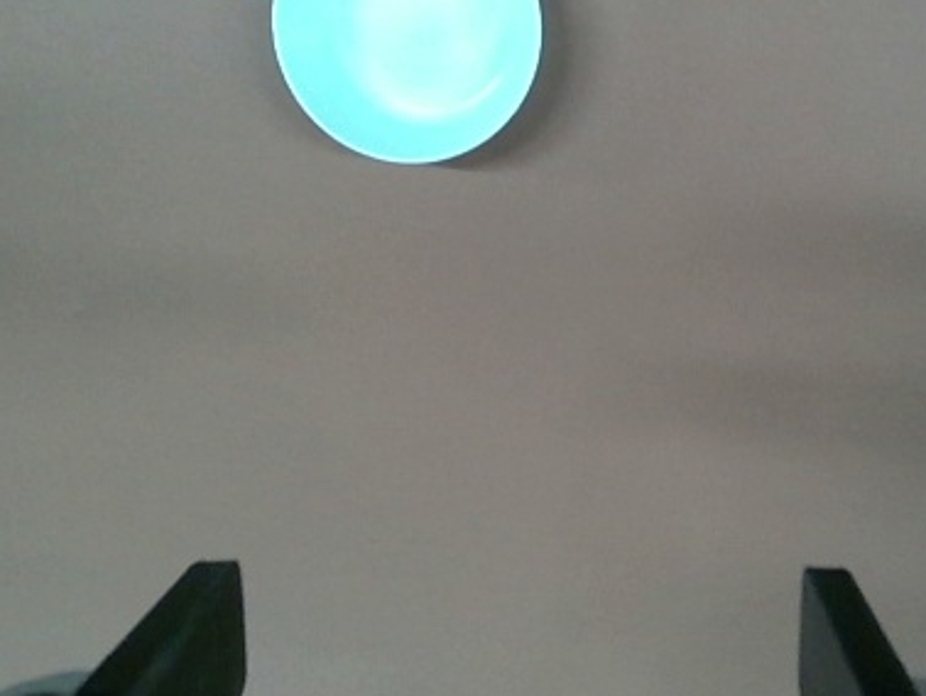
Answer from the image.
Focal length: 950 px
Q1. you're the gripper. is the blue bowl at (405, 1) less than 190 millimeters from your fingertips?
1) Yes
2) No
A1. 2

